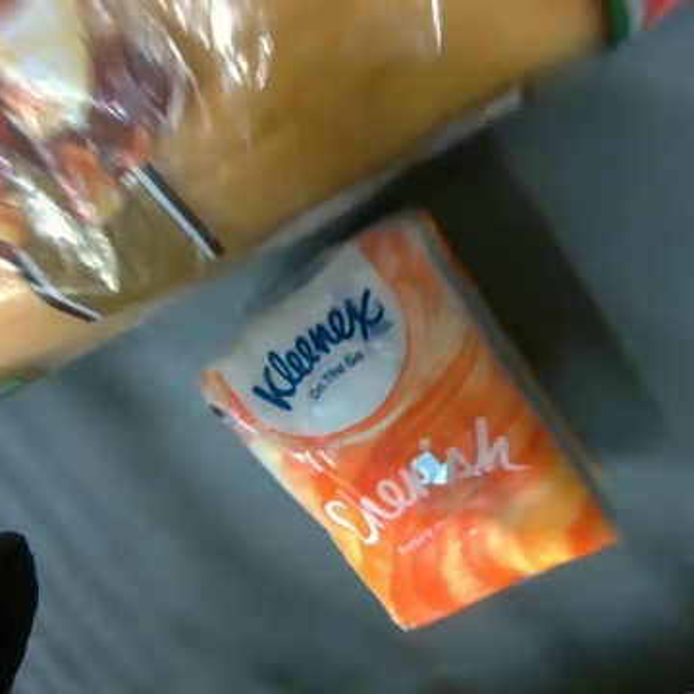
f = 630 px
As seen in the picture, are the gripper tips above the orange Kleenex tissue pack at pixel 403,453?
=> no
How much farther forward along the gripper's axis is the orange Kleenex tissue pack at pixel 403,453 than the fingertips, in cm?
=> 2.8 cm
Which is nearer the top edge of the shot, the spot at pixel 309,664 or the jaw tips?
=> the jaw tips
